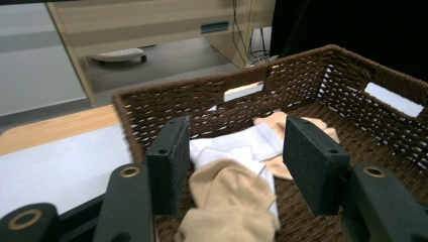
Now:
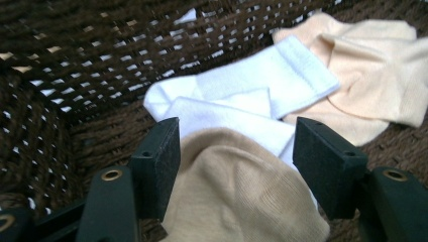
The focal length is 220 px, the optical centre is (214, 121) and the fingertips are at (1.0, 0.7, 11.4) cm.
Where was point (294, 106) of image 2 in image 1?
[265, 157]
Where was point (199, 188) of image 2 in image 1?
[218, 187]
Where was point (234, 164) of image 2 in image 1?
[236, 175]
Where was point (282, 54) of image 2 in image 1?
[258, 131]
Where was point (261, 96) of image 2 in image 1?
[248, 149]
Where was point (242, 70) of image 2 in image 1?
[237, 137]
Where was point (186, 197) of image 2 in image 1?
[210, 193]
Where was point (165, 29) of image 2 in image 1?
[201, 113]
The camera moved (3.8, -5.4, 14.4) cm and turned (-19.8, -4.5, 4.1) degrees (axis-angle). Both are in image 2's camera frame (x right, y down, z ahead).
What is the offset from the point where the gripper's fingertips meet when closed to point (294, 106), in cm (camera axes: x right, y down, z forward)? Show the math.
In image 1: (265, 157)
Lens distortion: small
With the camera's turn undone = (265, 157) rotated by (19.8, 4.5, -4.1) degrees = (284, 76)
Disparity in y = 76 - 106 = -30 px
Pixels from centre = 76 - 121 = -45 px
Depth = (focal length * move down - pixels from centre * move ahead) / disparity = (220 * (-5.4) - (-45) * 14.4) / (-30) = (-1188 - (-648)) / (-30) = -540 / (-30) = 18.0 cm
Right of the camera = (x - centre x) * depth / focal length = (294 - 214) * 18.0 / 220 = 6.5 cm
Down from the camera = (y - centre y) * depth / focal length = (106 - 121) * 18.0 / 220 = -1.2 cm
From the fingertips = (right, down, depth) - fingertips = (6.5, -1.2, 18.0) - (1.0, 0.7, 11.4) = (5.5, -1.9, 6.6) cm
Between the fingers? no
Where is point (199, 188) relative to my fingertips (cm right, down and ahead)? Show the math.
In image 1: (218, 187)
Lens distortion: small
With the camera's turn undone = (218, 187) rotated by (19.8, 4.5, -4.1) degrees = (237, 108)
Disparity in y = 108 - 188 = -80 px
Pixels from centre = 108 - 121 = -13 px
Depth = (focal length * move down - pixels from centre * move ahead) / disparity = (220 * (-5.4) - (-13) * 14.4) / (-80) = (-1188 - (-187.2)) / (-80) = -1000.8 / (-80) = 12.5 cm
Right of the camera = (x - centre x) * depth / focal length = (199 - 214) * 12.5 / 220 = -0.9 cm
Down from the camera = (y - centre y) * depth / focal length = (188 - 121) * 12.5 / 220 = 3.8 cm
From the fingertips = (right, down, depth) - fingertips = (-0.9, 3.8, 12.5) - (1.0, 0.7, 11.4) = (-1.9, 3.1, 1.1) cm
Between the fingers? no
